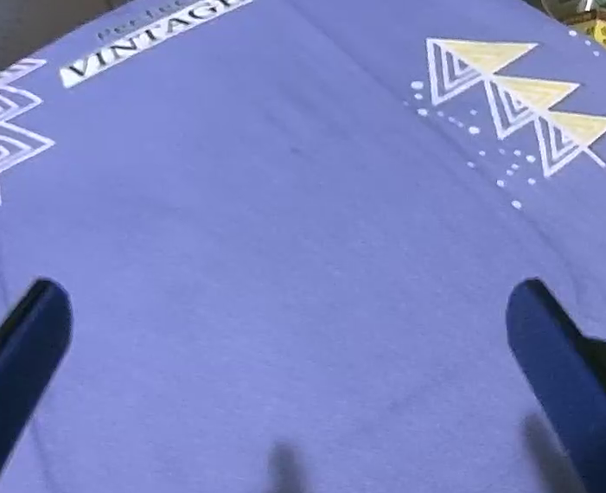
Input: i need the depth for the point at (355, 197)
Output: Around 277 mm.
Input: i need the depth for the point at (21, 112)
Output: Around 362 mm.
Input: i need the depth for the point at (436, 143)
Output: Around 289 mm.
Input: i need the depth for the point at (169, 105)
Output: Around 338 mm.
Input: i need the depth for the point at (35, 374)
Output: Around 95 mm.
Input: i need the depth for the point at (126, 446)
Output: Around 218 mm.
